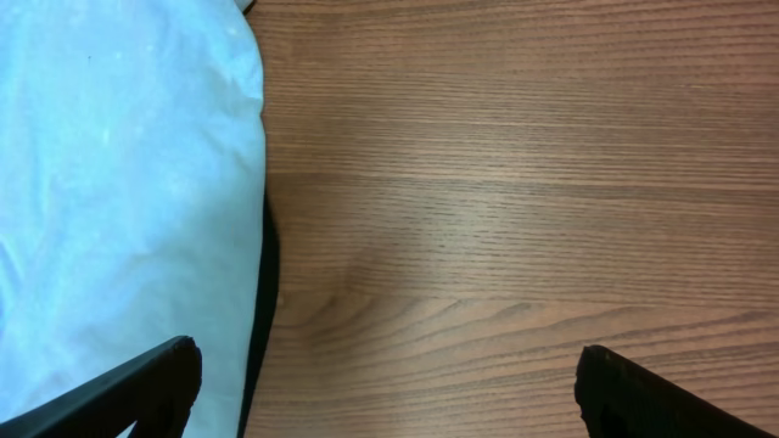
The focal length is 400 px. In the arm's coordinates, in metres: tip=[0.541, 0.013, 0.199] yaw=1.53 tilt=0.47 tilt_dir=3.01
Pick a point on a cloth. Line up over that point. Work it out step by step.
Cloth: pixel (134, 140)
Where the gripper would land: (376, 269)
Offset right in the image: about -0.164 m
Offset up in the image: about 0.087 m
Image right, in the arm's axes = (cos(yaw), sin(yaw)) = (cos(1.53), sin(1.53)) = (0.041, 0.999)
Image up, in the arm's axes = (-sin(yaw), cos(yaw)) = (-0.999, 0.041)
Move = offset right * image right + offset up * image up = -0.164 * (0.041, 0.999) + 0.087 * (-0.999, 0.041) = (-0.094, -0.160) m
Goal = tip + move = (0.541, 0.013) + (-0.094, -0.160) = (0.447, -0.147) m
Length of the move = sqrt((-0.094)^2 + (-0.160)^2) = 0.186 m
Lined up before the move (within 0.02 m)? 0.186 >= 0.02, so no
